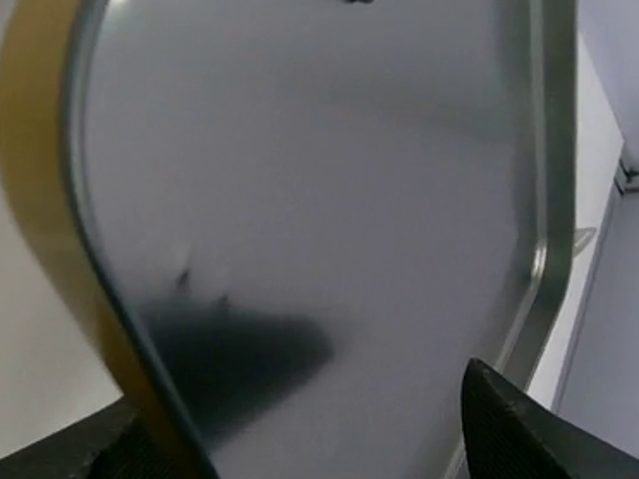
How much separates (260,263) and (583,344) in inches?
27.11

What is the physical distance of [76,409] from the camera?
26.6 cm

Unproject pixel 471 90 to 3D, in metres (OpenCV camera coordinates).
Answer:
(0.042, -0.041, 0.189)

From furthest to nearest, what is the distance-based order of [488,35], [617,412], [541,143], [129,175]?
[617,412], [541,143], [488,35], [129,175]

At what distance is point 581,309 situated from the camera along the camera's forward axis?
68.8 centimetres

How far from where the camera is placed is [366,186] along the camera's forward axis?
14.4 cm

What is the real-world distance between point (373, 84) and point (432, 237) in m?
0.052

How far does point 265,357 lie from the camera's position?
0.389ft

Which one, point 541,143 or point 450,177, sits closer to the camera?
point 450,177

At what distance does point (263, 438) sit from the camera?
0.120 metres

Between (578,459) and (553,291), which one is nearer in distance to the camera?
(578,459)

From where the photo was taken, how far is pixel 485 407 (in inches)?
5.05

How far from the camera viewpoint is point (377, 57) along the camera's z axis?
14.1 cm

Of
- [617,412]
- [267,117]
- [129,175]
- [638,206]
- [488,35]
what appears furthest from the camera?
[638,206]

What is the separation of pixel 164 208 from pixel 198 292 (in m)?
0.015

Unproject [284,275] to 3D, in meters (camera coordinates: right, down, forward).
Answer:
(-0.006, 0.007, 0.121)

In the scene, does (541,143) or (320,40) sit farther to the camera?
(541,143)

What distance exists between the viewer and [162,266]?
0.306 feet

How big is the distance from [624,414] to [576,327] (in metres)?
0.098

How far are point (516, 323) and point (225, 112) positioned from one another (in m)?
0.182

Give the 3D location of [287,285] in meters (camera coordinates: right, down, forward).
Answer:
(-0.006, 0.009, 0.123)

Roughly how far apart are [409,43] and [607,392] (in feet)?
2.037

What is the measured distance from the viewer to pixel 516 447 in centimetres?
10.5
